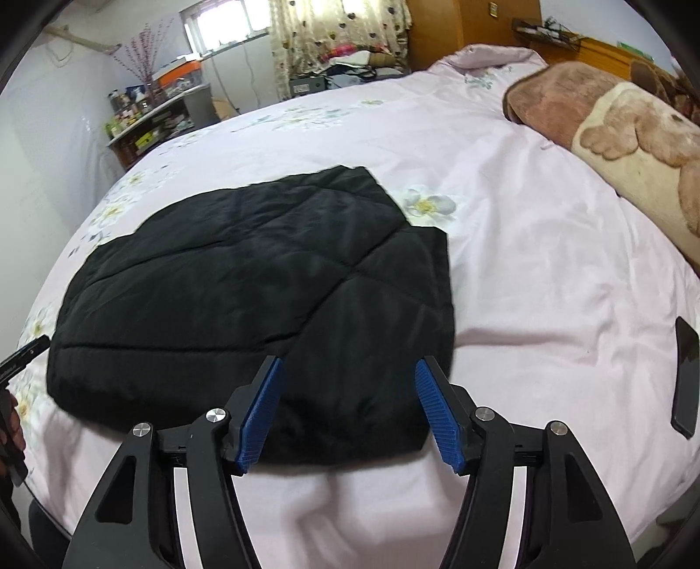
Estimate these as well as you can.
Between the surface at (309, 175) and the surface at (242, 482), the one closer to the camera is the surface at (242, 482).
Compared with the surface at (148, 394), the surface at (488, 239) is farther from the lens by 119 millimetres.
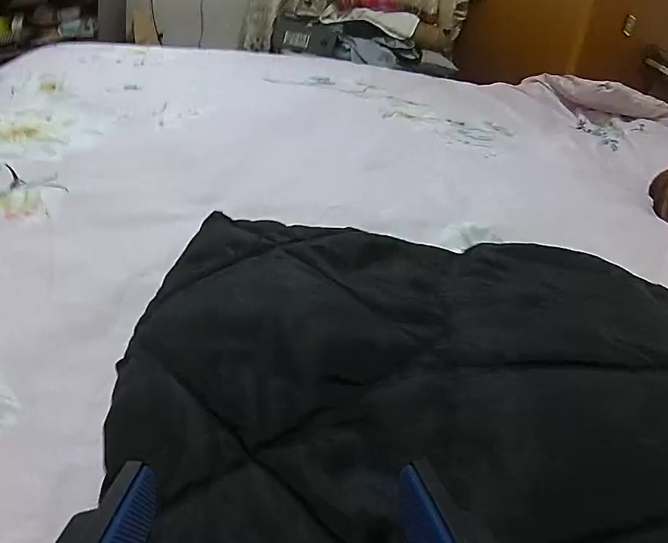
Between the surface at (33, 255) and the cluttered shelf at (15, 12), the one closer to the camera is the surface at (33, 255).
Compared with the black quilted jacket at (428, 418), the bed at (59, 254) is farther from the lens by 130 millimetres.
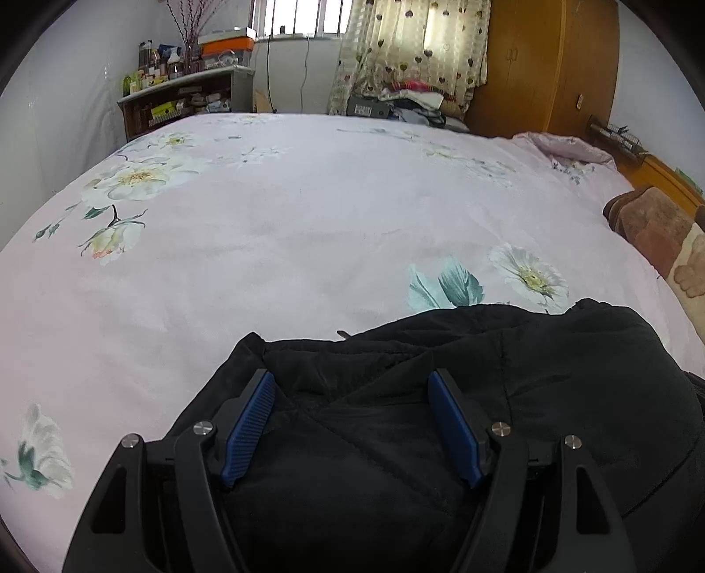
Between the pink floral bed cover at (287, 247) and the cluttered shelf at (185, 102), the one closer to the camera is the pink floral bed cover.
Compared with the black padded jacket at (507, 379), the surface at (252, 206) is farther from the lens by 113 millimetres.
